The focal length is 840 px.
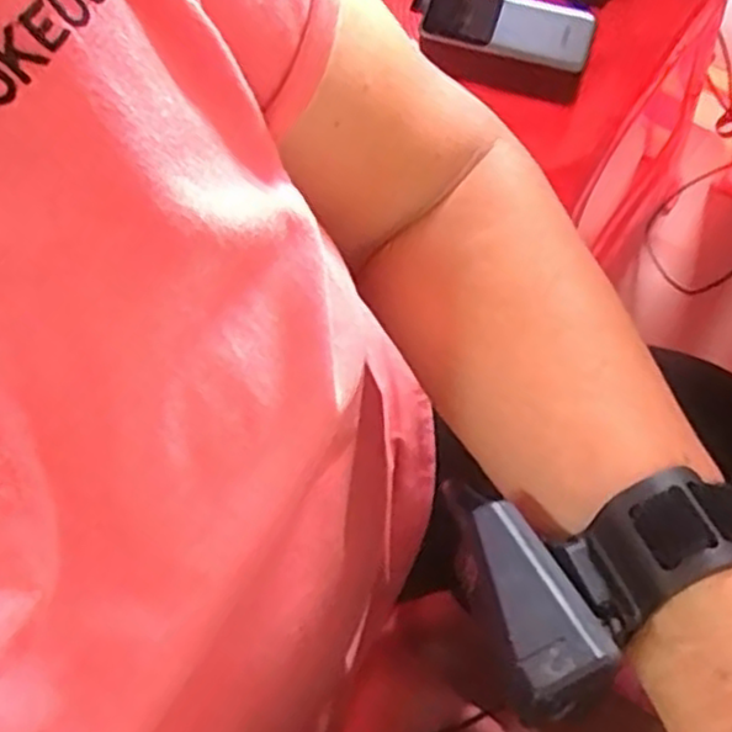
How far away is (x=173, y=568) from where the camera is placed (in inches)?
9.64

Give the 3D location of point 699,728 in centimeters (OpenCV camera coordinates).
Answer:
(9.9, 10.8, 24.9)

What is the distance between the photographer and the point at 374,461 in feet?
1.248

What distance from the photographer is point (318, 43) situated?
247 mm

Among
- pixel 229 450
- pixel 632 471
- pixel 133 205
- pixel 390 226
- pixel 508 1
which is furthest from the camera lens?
pixel 508 1

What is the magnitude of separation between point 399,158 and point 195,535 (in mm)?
154

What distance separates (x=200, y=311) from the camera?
0.227 metres

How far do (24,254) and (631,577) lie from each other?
0.658 ft

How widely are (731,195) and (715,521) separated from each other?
3.076 ft

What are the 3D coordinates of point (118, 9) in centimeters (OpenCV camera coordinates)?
(-5.6, -8.1, 19.2)

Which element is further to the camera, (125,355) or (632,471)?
(632,471)

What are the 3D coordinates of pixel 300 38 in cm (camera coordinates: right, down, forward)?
(-1.9, -9.6, 24.4)

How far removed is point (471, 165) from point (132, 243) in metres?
0.166

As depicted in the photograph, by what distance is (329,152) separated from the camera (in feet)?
0.936

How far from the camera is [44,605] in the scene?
0.220m

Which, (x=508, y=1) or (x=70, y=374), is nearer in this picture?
(x=70, y=374)

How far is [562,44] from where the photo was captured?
0.609 meters

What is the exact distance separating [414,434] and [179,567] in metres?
0.258

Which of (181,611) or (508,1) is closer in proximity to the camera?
(181,611)

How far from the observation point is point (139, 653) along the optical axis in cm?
24.4

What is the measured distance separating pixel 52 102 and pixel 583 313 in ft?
0.636

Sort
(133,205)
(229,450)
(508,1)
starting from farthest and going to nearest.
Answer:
(508,1)
(229,450)
(133,205)

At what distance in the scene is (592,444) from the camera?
28.1cm
